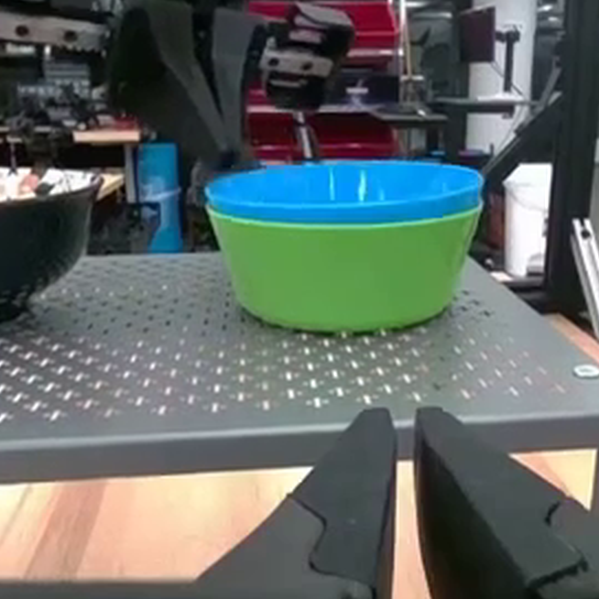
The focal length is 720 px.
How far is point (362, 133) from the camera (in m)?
3.97
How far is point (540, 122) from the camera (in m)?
0.76
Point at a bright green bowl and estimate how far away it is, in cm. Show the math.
Position in the image: (342, 269)
Endpoints: (230, 271), (459, 269)
Apparent size = √((459 - 230)² + (271 - 269)²) = 229 px
Actual size ≈ 9.4 cm
Distance from the camera = focal length × actual size / apparent size = 720 × 9.4 / 229 = 29.6 cm
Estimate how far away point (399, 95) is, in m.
3.62
